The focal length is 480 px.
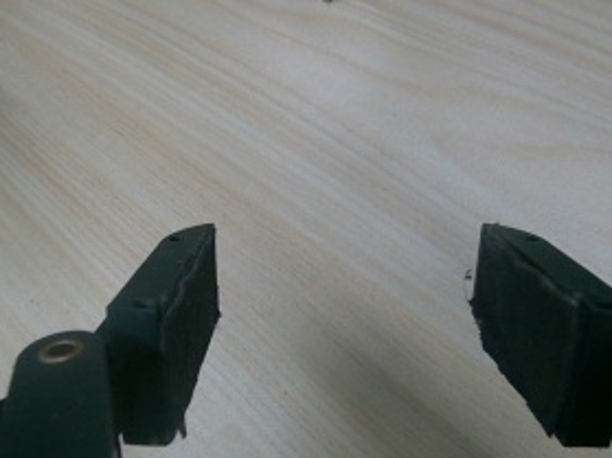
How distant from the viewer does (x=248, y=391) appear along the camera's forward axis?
5.44 inches

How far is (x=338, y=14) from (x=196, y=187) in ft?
0.291

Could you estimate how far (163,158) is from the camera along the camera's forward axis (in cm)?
17.5

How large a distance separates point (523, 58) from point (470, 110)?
2.8 cm

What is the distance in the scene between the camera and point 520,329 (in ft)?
0.274

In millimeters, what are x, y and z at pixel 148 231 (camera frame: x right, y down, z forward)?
(-55, 1, 165)

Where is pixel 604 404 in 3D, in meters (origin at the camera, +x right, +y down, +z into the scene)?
(0.044, 0.026, 0.070)

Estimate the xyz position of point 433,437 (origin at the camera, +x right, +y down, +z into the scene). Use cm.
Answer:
(3.3, 5.5, 12.5)

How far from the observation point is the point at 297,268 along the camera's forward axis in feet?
0.491

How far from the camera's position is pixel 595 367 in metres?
0.068

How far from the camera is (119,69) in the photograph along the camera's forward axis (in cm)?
19.7

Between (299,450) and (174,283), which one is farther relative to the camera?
(299,450)

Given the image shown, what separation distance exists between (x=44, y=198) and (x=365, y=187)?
4.72 inches

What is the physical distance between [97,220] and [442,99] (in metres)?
0.128

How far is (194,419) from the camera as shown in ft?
0.452

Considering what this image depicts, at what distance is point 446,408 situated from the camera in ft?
0.417

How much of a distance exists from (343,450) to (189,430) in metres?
0.044

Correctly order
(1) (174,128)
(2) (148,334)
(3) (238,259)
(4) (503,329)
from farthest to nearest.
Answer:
(1) (174,128) > (3) (238,259) > (4) (503,329) > (2) (148,334)

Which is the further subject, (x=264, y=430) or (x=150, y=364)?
(x=264, y=430)

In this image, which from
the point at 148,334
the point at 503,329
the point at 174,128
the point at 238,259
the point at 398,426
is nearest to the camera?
the point at 148,334

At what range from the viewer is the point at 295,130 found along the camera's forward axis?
169 millimetres

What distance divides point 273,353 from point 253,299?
0.059ft

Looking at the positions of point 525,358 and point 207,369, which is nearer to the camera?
point 525,358
